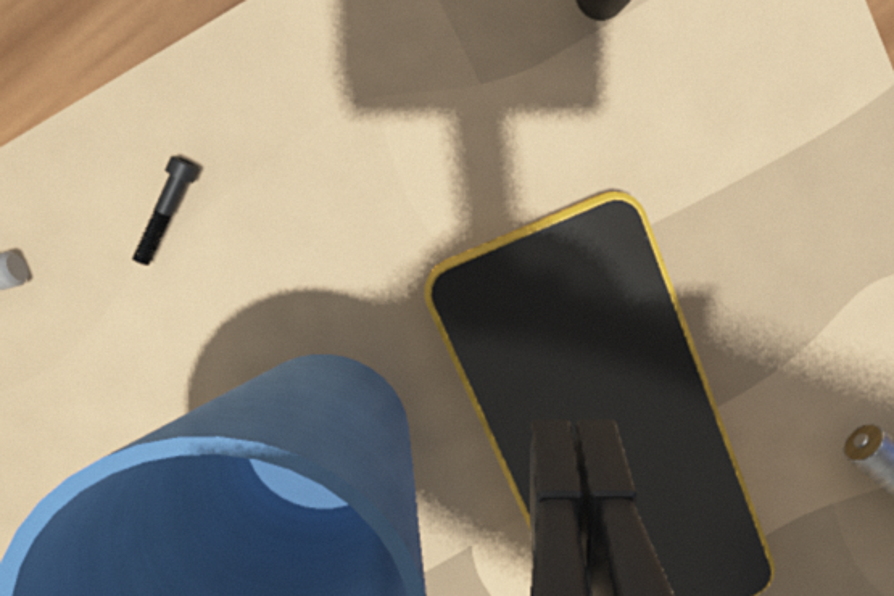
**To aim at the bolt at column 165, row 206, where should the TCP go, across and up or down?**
left 10.2 centimeters, then up 1.5 centimeters

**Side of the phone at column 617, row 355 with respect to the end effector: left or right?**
right

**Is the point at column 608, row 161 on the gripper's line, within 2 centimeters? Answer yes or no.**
no

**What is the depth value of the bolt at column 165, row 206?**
about 18.0 centimeters

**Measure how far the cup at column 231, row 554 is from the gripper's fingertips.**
about 11.7 centimeters

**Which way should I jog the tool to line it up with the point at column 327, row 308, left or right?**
left

